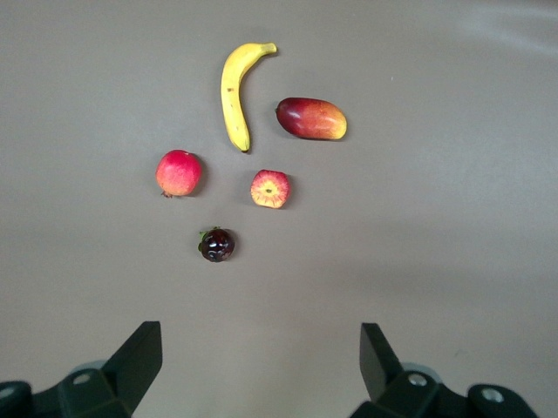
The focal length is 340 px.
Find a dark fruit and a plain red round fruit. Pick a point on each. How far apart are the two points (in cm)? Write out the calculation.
Dark fruit: pixel (215, 247), depth ≈ 59.3 cm
Plain red round fruit: pixel (179, 169), depth ≈ 56.2 cm
Gap across the image ≈ 14.5 cm
Depth gap = 59.3 - 56.2 = 3.1 cm
Straight-line distance = √(gap across the image² + depth gap²) = √(14.5² + 3.1²) = 14.8 cm
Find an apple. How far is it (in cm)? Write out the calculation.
Location: (270, 189)
Edges: (251, 185), (290, 192)
Apparent span = √((290 - 251)² + (192 - 185)²) = 40 px
True span ≈ 6.6 cm
Distance from the camera = focal length · true span / apparent span = 340 · 6.6 / 40 = 56.1 cm
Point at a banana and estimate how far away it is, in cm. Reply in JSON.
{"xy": [241, 60], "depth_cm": 57.2}
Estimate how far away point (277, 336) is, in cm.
65.7
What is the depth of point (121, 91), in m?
0.62
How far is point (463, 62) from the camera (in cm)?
58.3
